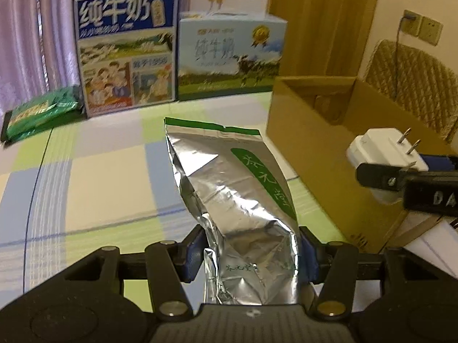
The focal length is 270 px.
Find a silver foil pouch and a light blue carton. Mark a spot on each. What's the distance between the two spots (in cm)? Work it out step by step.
Silver foil pouch: at (244, 201), depth ≈ 13.5 cm
Light blue carton: at (229, 54), depth ≈ 60.0 cm
Offset across the image ≈ 28.7 cm
Depth offset = 60.0 - 13.5 = 46.5 cm
Total distance = √(offset across the image² + depth offset²) = √(28.7² + 46.5²) = 54.6 cm
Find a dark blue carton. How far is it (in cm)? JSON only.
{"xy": [126, 50], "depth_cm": 48.3}
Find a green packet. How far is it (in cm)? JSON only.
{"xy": [43, 111], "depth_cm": 44.8}
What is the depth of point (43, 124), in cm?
46.4
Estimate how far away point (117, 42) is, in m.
0.46
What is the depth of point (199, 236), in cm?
12.4
